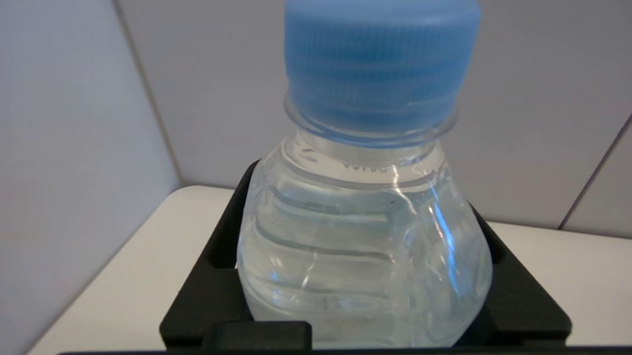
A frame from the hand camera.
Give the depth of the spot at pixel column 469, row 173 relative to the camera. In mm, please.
The spot at pixel column 469, row 173 sits about 290 mm away.
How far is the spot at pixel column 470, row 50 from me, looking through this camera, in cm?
The spot at pixel column 470, row 50 sits about 23.2 cm away.
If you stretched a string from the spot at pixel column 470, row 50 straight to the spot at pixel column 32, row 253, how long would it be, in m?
Around 0.347 m.
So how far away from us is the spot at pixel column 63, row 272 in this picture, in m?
Its depth is about 0.248 m.
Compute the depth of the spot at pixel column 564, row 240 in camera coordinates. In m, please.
Around 0.301 m.
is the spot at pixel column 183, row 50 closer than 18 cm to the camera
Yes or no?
No.
